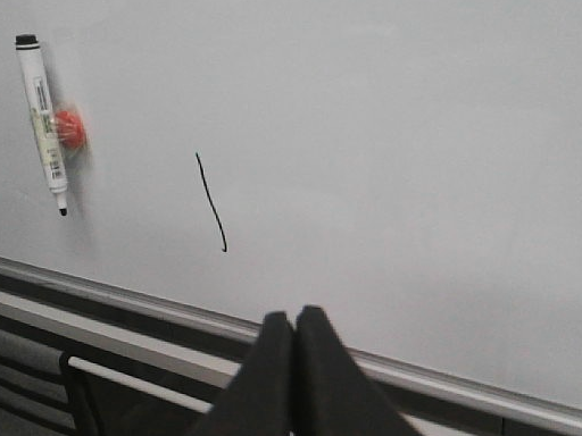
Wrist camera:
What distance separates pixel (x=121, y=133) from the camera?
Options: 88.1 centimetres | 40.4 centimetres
40.4 centimetres
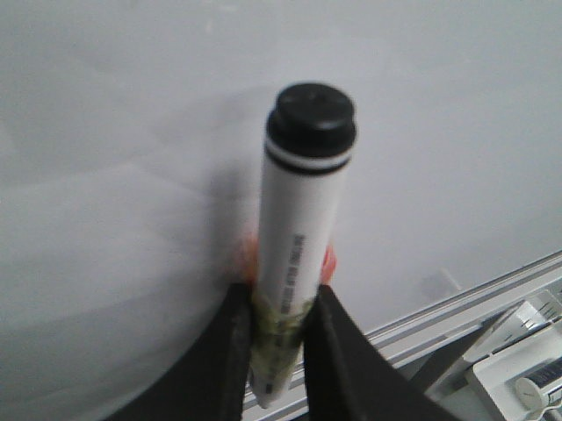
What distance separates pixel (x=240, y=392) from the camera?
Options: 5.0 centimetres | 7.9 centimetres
7.9 centimetres
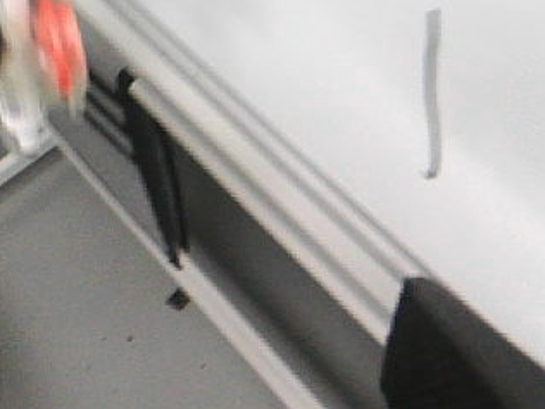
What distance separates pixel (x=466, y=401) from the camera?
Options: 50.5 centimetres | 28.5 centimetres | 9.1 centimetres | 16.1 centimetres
9.1 centimetres
